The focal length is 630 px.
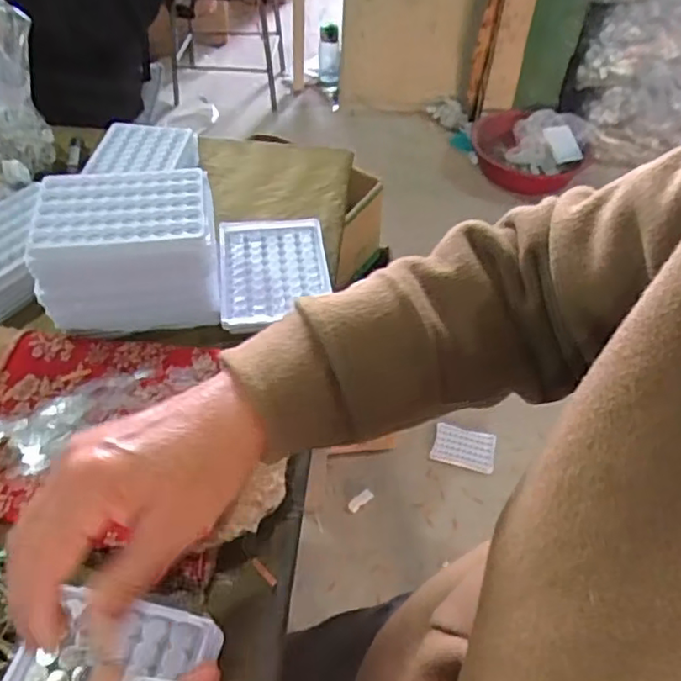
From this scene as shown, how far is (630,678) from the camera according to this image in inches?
7.98

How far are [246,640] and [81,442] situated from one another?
17.1 cm

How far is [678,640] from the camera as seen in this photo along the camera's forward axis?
19.6cm

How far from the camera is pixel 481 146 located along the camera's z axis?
195.0 cm

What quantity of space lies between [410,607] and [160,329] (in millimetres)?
300

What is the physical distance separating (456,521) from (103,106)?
928mm

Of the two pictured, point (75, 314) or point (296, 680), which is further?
point (296, 680)

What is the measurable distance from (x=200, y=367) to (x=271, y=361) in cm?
17.8

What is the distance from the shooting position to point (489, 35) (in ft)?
5.762

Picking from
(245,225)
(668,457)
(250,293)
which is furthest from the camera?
(245,225)

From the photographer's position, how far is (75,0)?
90.0cm

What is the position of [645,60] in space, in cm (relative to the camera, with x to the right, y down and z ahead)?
(81.1, -74.6, 167.3)

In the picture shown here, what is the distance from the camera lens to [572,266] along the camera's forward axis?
0.311 meters

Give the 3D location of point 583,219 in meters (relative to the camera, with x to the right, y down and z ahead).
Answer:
(0.123, -0.061, 0.318)

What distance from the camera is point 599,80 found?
5.899 feet

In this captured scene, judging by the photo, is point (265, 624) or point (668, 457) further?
point (265, 624)

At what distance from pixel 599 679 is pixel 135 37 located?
1.088 m

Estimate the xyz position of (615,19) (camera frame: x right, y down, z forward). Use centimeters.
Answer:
(71.6, -83.6, 163.8)

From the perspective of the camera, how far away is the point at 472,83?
193.2 centimetres

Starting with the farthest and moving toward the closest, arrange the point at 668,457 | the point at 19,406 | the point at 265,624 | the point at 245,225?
1. the point at 245,225
2. the point at 19,406
3. the point at 265,624
4. the point at 668,457

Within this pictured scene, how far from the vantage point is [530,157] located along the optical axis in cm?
184.1

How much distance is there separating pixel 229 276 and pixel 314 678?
13.94 inches

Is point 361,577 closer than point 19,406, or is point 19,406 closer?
point 19,406
